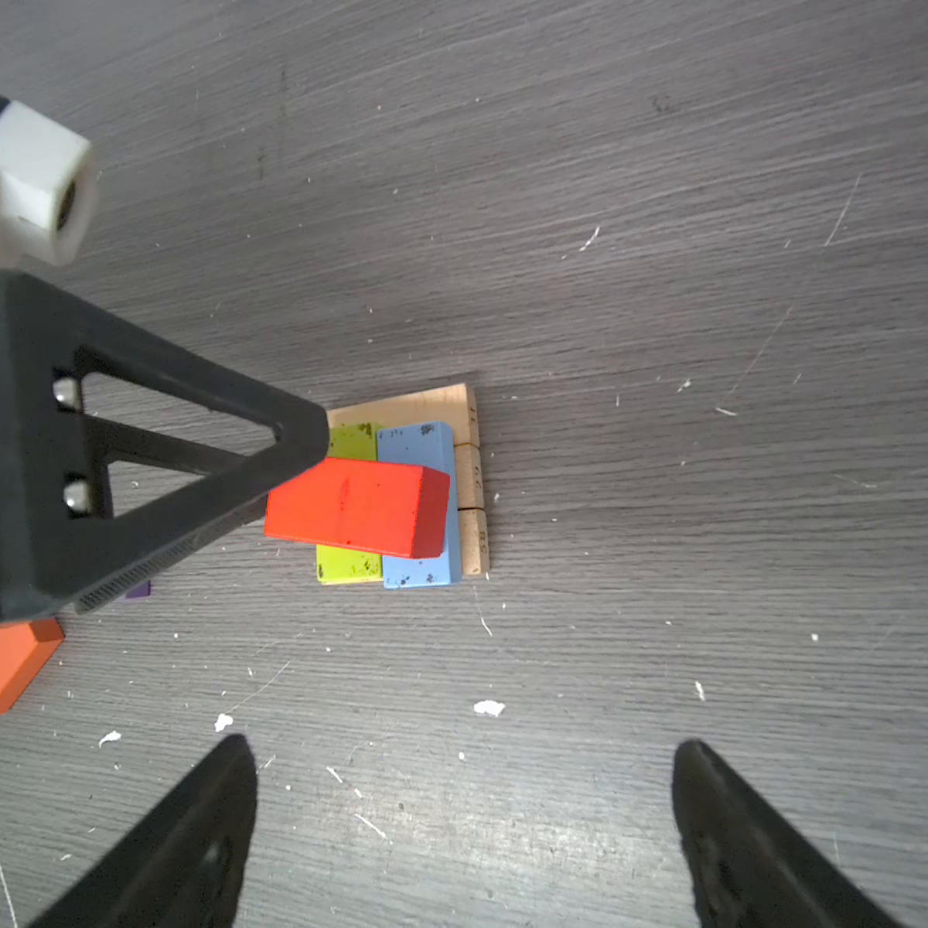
1. Laying a cloth over one half of the frame, left or right, which half leaves the orange block at (x=11, y=667) covered? Return JSON.
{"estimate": "left"}
2. After rotating the frame by 180°, which direction from the orange block at (x=11, y=667), right or left, would you look to find the red block at (x=355, y=507)? Return JSON.
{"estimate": "left"}
3. When painting this scene from back to front, would the orange block at (x=11, y=667) be painted after the red block at (x=355, y=507)? Return JSON.
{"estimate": "no"}
